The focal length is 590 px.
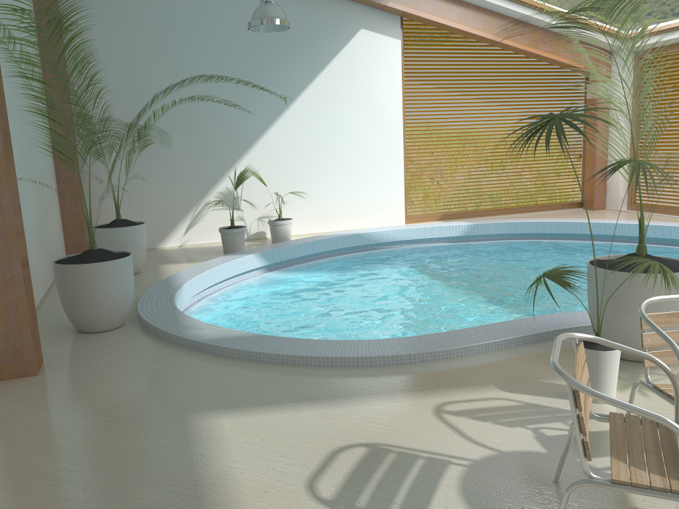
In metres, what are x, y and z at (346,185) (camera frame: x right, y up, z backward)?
(0.12, 1.21, -10.36)

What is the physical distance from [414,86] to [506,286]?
473 inches

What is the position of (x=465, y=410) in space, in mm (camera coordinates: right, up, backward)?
(729, -901, -3394)

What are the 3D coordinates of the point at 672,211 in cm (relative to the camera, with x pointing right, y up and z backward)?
(603, 77, -1065)

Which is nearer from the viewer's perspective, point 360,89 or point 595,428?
point 595,428

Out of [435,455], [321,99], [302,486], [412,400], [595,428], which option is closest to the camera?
[302,486]

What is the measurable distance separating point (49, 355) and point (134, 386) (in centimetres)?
114

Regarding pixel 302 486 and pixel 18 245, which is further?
pixel 18 245

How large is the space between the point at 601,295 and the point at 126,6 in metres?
7.96

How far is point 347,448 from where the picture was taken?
9.95ft

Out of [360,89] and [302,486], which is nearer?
[302,486]

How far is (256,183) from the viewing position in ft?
32.3

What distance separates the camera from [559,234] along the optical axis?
10.1 m

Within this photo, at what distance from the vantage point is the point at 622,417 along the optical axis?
8.08 feet

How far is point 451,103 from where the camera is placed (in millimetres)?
11270

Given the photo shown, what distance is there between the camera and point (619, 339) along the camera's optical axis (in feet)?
13.0

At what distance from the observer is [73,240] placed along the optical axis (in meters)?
8.76

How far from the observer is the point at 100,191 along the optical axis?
29.8 feet

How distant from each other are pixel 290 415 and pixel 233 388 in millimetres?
586

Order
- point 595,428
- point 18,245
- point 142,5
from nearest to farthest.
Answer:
point 595,428 → point 18,245 → point 142,5

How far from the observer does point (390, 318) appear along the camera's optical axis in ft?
20.0

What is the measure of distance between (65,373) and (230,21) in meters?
6.78

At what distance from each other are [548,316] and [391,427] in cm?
217
